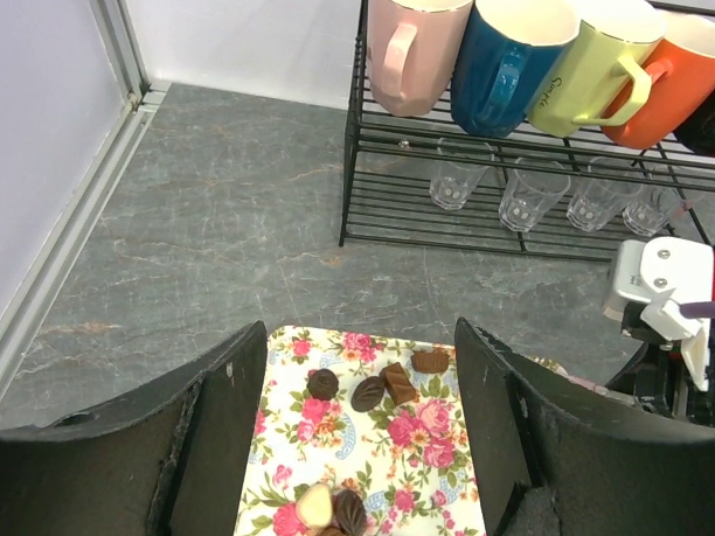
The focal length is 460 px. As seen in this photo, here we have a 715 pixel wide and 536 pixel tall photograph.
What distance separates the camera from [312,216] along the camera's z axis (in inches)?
21.09

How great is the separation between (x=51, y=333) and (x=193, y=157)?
258mm

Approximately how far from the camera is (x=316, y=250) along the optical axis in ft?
1.669

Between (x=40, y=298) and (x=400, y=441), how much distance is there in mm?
378

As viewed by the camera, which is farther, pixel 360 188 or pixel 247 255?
pixel 360 188

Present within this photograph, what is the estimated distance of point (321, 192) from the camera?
55.9cm

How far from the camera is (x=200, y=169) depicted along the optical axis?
55.7 cm

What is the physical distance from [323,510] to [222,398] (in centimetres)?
29.5

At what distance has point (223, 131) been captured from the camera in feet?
1.970

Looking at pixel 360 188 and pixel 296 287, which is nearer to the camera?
pixel 296 287

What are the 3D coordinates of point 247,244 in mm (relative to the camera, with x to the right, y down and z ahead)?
(-121, -25, 503)

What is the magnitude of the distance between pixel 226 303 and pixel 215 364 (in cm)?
37.1

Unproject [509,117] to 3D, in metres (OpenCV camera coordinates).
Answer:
(0.130, -0.128, 0.387)

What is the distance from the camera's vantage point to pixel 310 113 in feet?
2.098

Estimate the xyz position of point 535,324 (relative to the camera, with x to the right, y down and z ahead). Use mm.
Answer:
(192, 60, 489)

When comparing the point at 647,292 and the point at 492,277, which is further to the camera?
the point at 492,277

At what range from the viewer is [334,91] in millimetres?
647

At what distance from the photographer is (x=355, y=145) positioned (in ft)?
1.325

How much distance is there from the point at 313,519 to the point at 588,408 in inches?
12.83

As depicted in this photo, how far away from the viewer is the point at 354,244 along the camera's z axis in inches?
20.49

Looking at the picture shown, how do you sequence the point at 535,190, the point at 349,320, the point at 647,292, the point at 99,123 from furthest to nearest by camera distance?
the point at 99,123 → the point at 535,190 → the point at 349,320 → the point at 647,292

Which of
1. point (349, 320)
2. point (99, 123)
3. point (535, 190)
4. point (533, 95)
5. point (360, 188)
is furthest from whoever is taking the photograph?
point (99, 123)

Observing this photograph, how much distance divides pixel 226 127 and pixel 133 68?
167 millimetres
